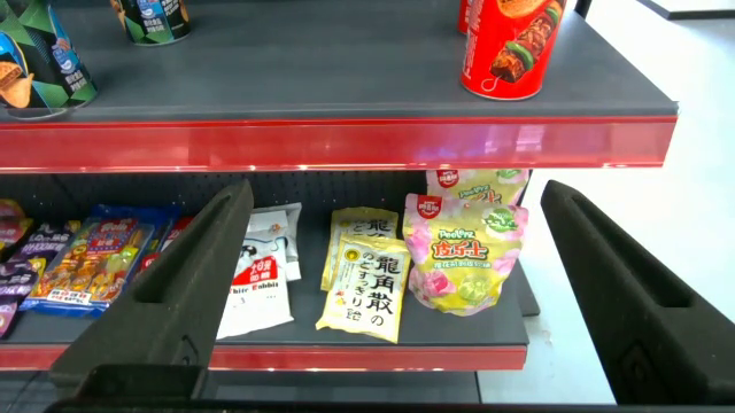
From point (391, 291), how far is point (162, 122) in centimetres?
47.6

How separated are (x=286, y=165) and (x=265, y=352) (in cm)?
43.7

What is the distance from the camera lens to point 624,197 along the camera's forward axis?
4.972 feet

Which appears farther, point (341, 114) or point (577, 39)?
point (577, 39)

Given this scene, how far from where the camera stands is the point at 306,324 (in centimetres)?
63.7

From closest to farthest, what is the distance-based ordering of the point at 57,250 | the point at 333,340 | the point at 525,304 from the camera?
the point at 333,340, the point at 57,250, the point at 525,304

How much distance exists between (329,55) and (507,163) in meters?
0.203

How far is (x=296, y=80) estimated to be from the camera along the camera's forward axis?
33.2 centimetres

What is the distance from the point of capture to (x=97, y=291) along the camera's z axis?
0.660 metres

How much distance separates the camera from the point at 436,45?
38.7cm

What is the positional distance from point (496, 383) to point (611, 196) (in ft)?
3.275

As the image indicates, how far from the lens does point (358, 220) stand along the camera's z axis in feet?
2.538

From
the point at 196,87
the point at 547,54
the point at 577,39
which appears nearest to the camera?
the point at 547,54

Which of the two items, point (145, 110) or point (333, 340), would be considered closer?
point (145, 110)

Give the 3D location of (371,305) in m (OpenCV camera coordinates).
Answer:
(0.014, 0.167, 0.641)

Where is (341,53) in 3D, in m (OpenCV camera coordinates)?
(-0.021, -0.154, 0.377)

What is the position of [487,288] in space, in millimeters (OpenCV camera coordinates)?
(204, 133, 618)

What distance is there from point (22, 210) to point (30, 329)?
0.317 metres

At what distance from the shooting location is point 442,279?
0.610m

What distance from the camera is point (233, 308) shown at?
63.9 cm

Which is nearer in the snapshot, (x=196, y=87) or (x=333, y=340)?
(x=196, y=87)

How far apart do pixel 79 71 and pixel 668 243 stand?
5.632ft

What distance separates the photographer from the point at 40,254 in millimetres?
749
